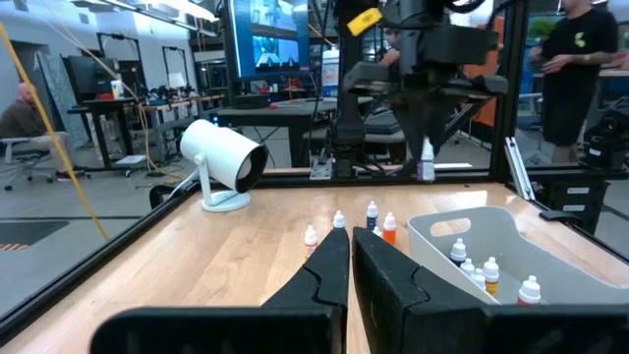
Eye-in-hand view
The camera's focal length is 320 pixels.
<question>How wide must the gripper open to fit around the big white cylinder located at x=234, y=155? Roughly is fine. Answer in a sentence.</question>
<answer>Edge to edge, the big white cylinder located at x=234, y=155 spans 94 millimeters.</answer>
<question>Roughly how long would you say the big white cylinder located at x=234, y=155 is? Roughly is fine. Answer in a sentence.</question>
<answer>Lengthwise, the big white cylinder located at x=234, y=155 comes in at around 168 millimeters.</answer>
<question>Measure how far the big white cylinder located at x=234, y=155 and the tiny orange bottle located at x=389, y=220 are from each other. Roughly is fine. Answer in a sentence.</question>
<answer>A straight line from the big white cylinder located at x=234, y=155 to the tiny orange bottle located at x=389, y=220 would be 299 millimeters long.</answer>
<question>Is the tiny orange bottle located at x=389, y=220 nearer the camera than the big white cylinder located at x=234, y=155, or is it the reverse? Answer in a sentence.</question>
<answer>Checking the tiny orange bottle located at x=389, y=220 against the big white cylinder located at x=234, y=155, the one with less depth is the tiny orange bottle.</answer>
